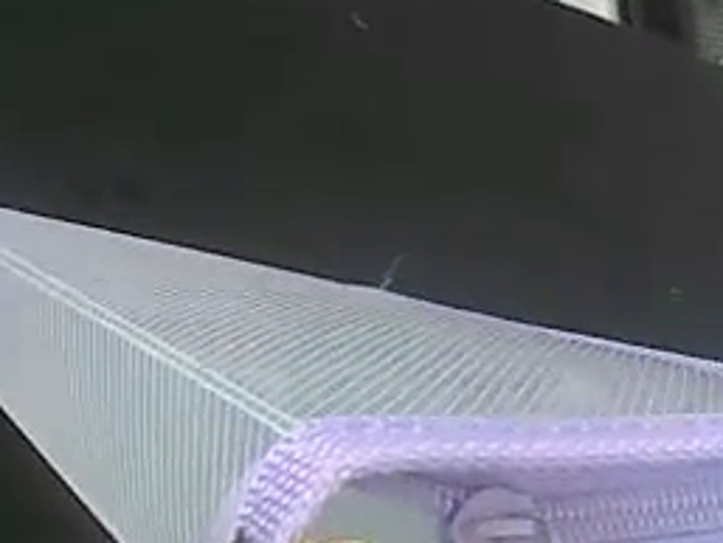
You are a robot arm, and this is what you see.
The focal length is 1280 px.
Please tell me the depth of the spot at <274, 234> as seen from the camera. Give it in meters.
0.357 meters
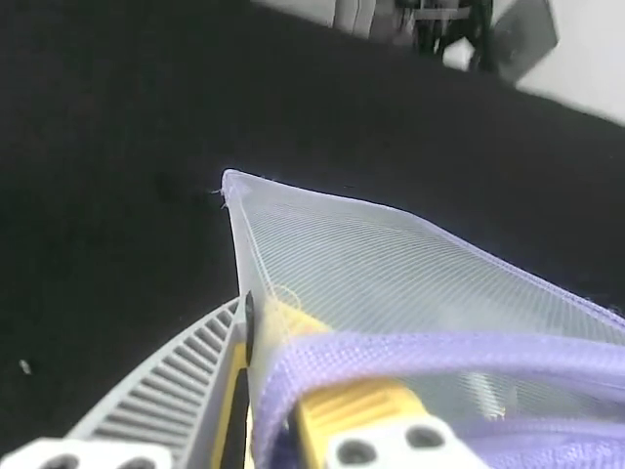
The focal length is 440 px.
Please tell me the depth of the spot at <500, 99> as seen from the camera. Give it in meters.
0.412 meters
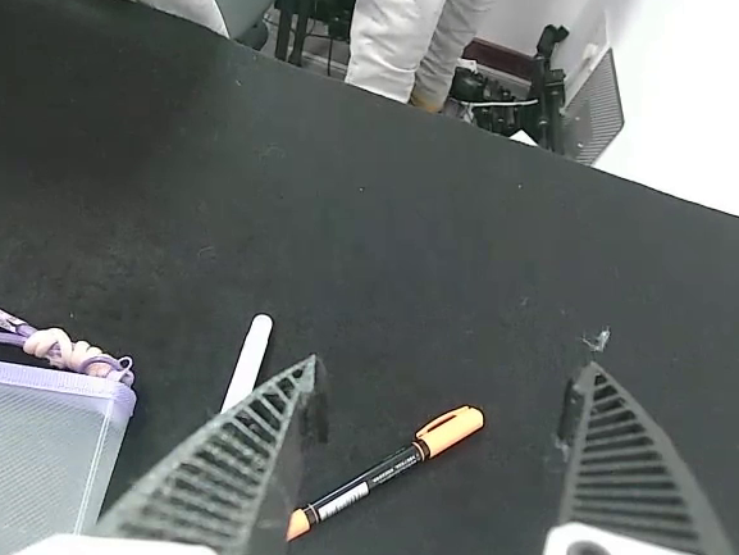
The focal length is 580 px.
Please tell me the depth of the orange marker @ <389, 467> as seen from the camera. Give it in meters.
0.318 meters
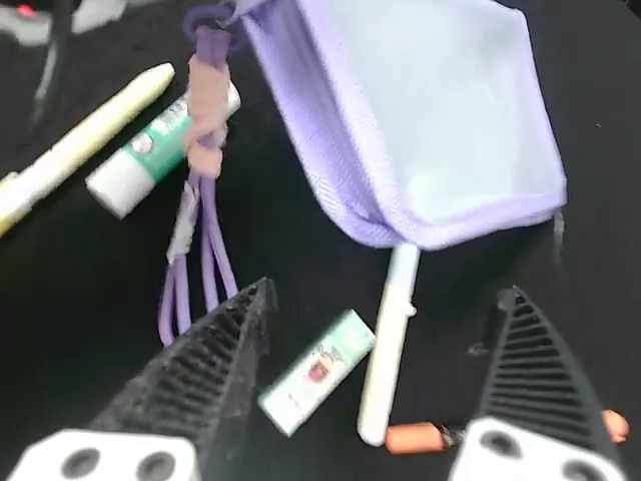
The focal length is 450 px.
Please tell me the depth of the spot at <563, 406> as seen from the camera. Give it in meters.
0.084 meters
